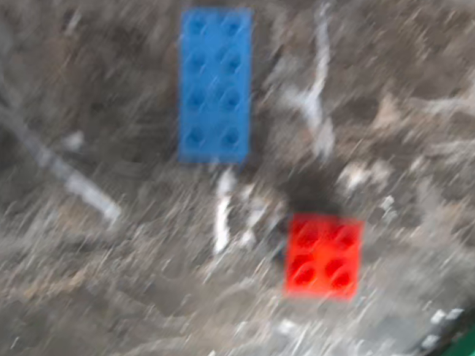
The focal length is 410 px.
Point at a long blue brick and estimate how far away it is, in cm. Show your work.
Pixel: (216, 84)
Opposite edges: (179, 84), (251, 86)
Size in pixels = √((251 − 179)² + (86 − 84)²) = 72 px
True size ≈ 3.3 cm
Distance from the camera = focal length × true size ÷ size in pixels = 410 × 3.3 ÷ 72 = 18.8 cm
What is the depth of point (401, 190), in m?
0.221
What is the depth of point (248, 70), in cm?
19.5
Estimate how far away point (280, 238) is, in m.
0.219
